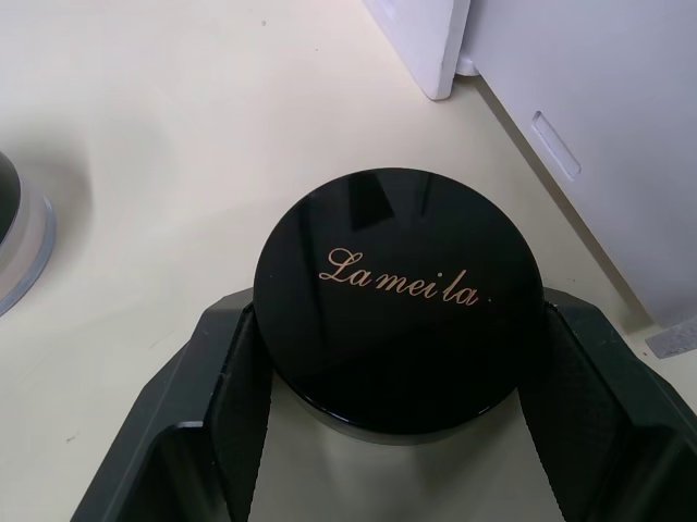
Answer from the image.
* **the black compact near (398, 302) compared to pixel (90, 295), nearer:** The black compact near (398, 302)
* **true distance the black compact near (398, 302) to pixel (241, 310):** 0.028 meters
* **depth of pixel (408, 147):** 0.120 meters
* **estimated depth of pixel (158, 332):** 0.095 meters
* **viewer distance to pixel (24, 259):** 0.101 meters
